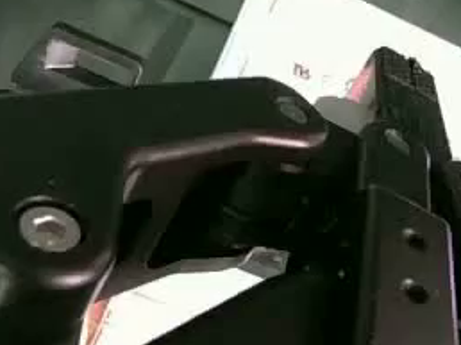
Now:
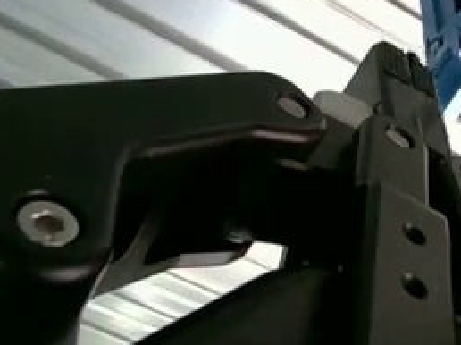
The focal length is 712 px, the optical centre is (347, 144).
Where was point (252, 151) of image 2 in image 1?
on the gripper
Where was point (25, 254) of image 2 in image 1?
on the gripper
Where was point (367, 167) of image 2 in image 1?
on the gripper
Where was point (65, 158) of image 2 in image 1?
on the gripper
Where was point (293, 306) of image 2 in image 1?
on the gripper
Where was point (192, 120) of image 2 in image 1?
on the gripper
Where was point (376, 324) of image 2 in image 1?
on the gripper
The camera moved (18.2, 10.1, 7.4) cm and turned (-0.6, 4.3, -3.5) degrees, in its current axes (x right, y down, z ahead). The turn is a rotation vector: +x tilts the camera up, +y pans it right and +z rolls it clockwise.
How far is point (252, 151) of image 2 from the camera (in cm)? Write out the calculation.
Same point in image 1: it moves with the camera, so can't triangulate
Depth ≈ 10.7 cm
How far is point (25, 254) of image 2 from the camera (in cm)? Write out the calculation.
Same point in image 1: it moves with the camera, so can't triangulate
Depth ≈ 6.7 cm
